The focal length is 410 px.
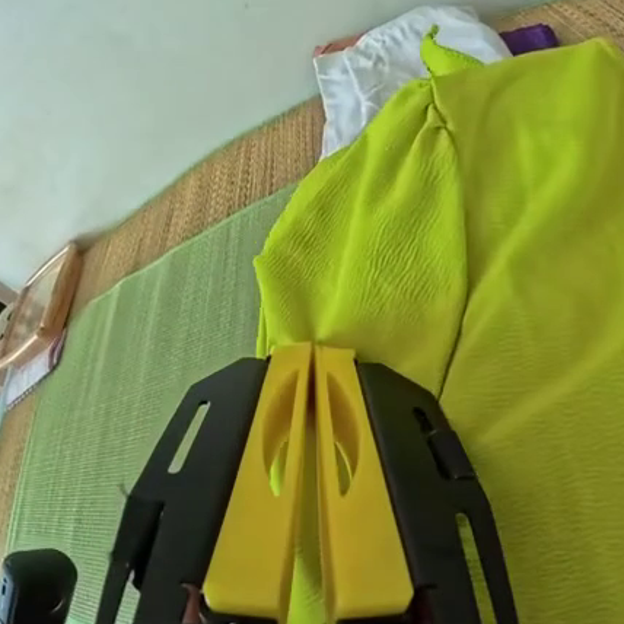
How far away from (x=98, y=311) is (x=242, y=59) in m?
0.776

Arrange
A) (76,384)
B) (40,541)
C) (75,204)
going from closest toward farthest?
(40,541)
(76,384)
(75,204)

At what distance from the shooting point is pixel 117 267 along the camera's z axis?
44.90 inches

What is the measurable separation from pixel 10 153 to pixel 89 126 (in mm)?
311

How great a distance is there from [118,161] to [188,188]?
0.258 meters

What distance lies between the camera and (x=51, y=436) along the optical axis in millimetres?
948

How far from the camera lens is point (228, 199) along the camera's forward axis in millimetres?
945

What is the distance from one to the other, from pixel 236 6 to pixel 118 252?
0.772 meters

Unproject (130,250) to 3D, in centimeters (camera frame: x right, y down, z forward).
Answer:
(-53.4, -19.2, 113.8)

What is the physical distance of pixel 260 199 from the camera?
2.852 feet

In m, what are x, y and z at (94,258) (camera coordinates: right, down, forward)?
(-0.748, -0.198, 1.294)

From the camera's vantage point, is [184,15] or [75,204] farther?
[75,204]

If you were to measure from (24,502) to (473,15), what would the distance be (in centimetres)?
162.1

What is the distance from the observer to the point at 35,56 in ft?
2.645

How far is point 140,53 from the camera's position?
85.4 cm

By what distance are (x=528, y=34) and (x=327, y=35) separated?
0.453 meters

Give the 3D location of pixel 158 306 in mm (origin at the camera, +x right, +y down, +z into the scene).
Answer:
(-353, -17, 901)

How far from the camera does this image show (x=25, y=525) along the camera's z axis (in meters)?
0.851

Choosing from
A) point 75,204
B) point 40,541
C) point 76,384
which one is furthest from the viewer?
point 75,204

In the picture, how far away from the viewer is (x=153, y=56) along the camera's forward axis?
0.864m

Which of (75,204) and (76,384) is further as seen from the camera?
(75,204)

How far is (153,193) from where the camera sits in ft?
4.012

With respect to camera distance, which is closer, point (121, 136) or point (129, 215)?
point (121, 136)
